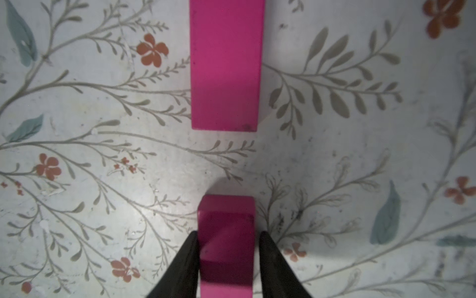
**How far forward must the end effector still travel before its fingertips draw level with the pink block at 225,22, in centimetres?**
1.5 cm.

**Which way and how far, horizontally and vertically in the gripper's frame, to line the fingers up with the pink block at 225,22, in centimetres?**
Left by 0.3 cm, then up by 9.9 cm.

